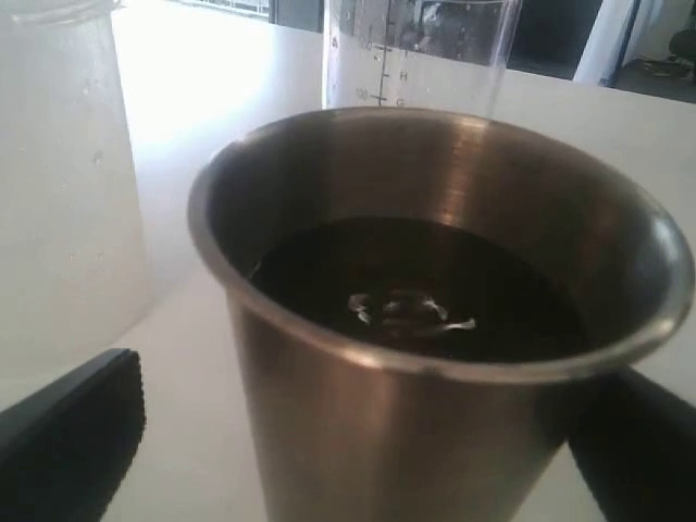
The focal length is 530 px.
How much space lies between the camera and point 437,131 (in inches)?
5.20

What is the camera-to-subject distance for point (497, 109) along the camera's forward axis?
482 mm

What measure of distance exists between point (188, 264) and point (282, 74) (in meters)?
0.299

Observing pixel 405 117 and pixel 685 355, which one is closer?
pixel 405 117

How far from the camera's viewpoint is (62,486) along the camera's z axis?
0.089 meters

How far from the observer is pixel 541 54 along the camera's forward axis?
9.908 feet

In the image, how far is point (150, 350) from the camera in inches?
8.92

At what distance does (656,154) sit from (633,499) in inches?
15.49

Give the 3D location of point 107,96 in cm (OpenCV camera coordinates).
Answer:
(-8.1, -4.8, 18.4)

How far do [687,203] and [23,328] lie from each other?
0.386 m

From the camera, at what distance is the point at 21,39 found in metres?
0.147

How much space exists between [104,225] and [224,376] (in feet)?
0.247

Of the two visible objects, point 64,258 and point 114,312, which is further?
point 114,312

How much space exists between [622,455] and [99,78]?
7.03 inches

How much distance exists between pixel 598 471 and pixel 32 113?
17.2 centimetres

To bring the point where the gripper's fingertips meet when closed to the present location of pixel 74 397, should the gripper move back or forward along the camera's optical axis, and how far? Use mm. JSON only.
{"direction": "back", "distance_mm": 27}

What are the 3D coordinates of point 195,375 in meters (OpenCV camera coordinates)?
(-0.061, 0.056, 0.218)

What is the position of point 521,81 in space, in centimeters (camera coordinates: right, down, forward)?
(18.0, -16.1, 55.6)

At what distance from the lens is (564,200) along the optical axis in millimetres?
122

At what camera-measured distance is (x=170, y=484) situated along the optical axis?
18.0cm

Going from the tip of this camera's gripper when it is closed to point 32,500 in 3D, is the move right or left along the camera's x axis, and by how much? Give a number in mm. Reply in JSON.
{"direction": "left", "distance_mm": 49}

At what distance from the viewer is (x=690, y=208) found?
0.354 m

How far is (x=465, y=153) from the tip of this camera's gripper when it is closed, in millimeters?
61

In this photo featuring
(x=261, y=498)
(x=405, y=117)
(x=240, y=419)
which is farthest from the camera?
(x=240, y=419)

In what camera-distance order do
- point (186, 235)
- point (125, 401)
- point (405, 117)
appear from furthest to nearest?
1. point (186, 235)
2. point (405, 117)
3. point (125, 401)

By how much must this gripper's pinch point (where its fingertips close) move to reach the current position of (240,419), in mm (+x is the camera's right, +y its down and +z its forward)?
(-41, 37, 82)

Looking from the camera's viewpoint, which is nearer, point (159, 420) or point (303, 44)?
point (159, 420)
